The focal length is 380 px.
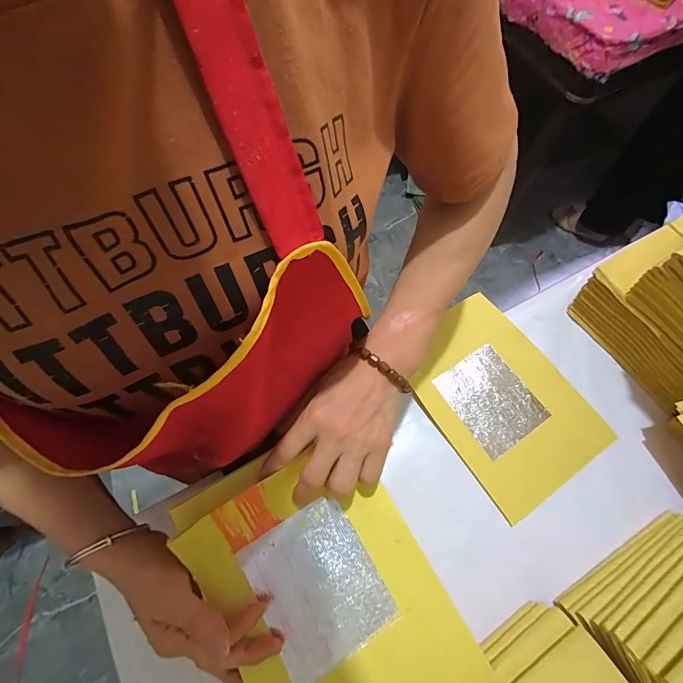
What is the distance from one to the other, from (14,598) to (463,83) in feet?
5.334

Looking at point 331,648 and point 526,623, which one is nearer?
point 331,648

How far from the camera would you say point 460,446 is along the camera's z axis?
0.414 m

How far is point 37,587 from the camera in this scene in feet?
3.678

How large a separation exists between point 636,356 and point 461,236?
0.297 m

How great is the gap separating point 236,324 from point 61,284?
0.235 feet

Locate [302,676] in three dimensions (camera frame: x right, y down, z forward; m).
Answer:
(-0.028, 0.243, 0.273)

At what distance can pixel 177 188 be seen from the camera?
0.148 m

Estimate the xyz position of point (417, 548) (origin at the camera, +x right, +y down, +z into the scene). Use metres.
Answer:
(0.061, 0.168, 0.306)

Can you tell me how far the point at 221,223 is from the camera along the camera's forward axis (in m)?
0.161

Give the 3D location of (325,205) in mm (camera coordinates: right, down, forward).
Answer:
(-8, -65, 179)

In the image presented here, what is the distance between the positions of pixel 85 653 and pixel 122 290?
1481 millimetres

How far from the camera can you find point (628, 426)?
441 mm

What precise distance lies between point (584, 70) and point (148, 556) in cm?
127.0

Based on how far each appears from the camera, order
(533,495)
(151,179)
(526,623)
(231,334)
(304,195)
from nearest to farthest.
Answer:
(151,179), (304,195), (231,334), (526,623), (533,495)

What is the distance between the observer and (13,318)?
14.5cm

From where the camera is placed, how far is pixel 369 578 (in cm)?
29.8

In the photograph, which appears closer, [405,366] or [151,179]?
[151,179]

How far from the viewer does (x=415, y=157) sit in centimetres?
25.7

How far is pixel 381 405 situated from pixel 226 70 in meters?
0.230

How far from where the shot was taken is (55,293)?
0.144 metres

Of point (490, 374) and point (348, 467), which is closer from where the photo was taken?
point (348, 467)

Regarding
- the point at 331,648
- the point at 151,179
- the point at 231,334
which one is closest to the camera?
the point at 151,179
